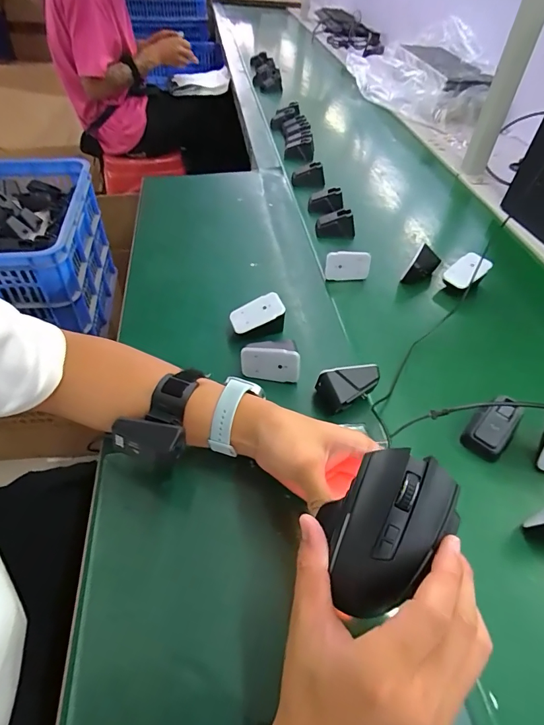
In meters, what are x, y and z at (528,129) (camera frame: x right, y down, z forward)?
(0.668, -0.608, 1.068)

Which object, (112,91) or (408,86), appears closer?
(408,86)

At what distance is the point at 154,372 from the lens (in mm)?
422

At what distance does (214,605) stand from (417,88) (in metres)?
1.342

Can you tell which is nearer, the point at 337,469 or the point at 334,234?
the point at 337,469

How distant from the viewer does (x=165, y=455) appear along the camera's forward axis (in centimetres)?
35.7

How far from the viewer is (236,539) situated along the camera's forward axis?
406 millimetres

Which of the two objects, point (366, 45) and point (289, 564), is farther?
point (366, 45)

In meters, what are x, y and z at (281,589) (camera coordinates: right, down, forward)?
(0.009, 0.209, 0.378)

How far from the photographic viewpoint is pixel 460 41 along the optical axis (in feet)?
4.236

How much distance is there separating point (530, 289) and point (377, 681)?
0.615 m

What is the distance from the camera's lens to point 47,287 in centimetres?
77.0

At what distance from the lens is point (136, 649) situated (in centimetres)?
34.6

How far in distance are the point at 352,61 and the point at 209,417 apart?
1.593 meters

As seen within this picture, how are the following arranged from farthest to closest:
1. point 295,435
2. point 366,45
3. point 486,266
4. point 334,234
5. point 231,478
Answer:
point 366,45
point 334,234
point 486,266
point 231,478
point 295,435

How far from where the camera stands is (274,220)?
0.765 metres

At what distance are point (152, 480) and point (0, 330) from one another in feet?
0.659

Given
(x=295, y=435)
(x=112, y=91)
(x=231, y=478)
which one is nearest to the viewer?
(x=295, y=435)

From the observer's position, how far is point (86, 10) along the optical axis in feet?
3.936

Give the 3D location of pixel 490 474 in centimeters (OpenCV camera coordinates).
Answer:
(22.9, 11.7, 43.0)

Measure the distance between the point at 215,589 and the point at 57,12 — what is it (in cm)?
166.3

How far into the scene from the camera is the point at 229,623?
36.5 cm

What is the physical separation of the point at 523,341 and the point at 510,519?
278mm
